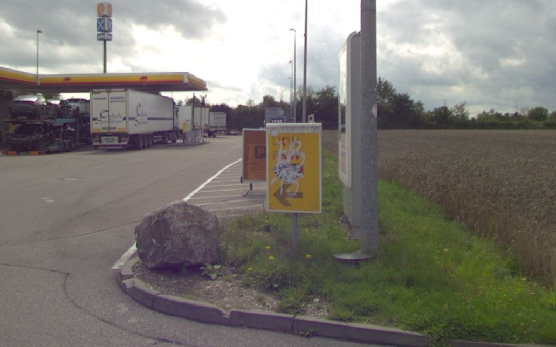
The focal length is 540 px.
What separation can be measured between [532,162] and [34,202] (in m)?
11.5

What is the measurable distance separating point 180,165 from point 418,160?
35.8 feet

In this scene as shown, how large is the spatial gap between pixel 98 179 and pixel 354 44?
10.9 metres

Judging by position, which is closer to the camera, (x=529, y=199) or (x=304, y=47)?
(x=529, y=199)

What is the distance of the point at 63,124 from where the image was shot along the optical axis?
3482 centimetres

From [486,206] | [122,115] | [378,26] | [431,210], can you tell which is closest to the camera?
[378,26]

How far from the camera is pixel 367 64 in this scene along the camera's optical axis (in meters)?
5.75

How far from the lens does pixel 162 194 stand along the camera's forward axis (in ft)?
40.5

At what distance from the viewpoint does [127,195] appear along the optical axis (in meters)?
12.1

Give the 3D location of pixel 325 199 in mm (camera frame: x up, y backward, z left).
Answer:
(-267, -6127, -518)

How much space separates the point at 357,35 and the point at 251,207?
4641mm

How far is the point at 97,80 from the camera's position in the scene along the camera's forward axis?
137 ft

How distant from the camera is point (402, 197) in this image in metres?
9.99

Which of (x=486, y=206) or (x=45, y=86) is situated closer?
(x=486, y=206)

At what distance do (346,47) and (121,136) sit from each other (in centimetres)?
2877

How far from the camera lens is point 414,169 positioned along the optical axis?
1280 cm

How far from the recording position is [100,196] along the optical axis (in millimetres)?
11729

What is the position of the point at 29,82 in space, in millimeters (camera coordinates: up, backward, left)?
(6994, -40839, 19857)

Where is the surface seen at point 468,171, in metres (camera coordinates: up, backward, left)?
(0.06, -10.68, -3.56)

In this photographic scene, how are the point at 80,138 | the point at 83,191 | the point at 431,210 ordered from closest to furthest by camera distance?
1. the point at 431,210
2. the point at 83,191
3. the point at 80,138

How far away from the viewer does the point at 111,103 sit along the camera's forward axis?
3368 centimetres

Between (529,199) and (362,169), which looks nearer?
(362,169)

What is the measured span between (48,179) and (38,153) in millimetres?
17163
